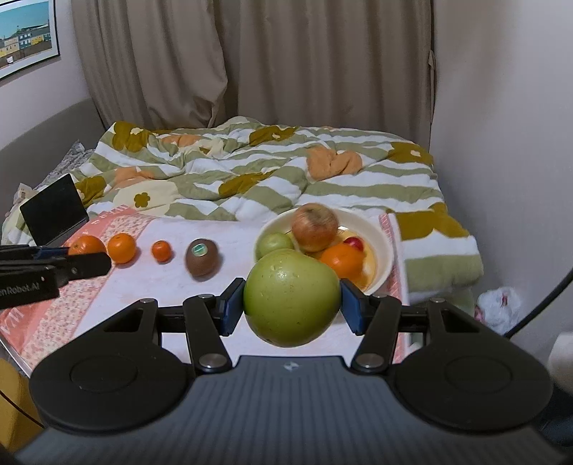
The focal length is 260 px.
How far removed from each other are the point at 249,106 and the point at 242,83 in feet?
0.475

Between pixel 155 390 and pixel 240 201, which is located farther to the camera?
pixel 240 201

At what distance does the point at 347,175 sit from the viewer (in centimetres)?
95.1

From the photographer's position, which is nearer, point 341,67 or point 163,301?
point 163,301

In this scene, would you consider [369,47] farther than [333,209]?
Yes

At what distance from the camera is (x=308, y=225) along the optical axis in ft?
1.200

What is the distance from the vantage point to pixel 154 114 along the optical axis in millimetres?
1408

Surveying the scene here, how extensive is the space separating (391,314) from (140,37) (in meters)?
1.737

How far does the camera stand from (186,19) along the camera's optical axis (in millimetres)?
1028

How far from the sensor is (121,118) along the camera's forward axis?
147.6 centimetres

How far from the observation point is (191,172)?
3.520 ft

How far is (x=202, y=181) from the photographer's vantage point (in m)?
0.952

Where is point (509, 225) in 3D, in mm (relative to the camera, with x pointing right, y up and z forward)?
(645, -15, 590)

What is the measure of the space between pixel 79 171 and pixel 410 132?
1.810 meters

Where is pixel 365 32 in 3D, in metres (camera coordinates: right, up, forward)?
(0.383, 0.953, 1.060)

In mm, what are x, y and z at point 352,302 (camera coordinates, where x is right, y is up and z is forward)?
(27, -36, 111)

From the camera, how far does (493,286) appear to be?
64.8 cm

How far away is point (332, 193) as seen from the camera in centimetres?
87.9

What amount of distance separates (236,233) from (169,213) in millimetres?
492

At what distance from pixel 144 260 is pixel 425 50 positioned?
4.694ft

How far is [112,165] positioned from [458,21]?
167.8cm

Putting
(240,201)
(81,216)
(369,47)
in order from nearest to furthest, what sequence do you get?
(240,201) < (81,216) < (369,47)

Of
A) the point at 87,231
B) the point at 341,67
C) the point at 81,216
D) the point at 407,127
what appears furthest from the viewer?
the point at 407,127
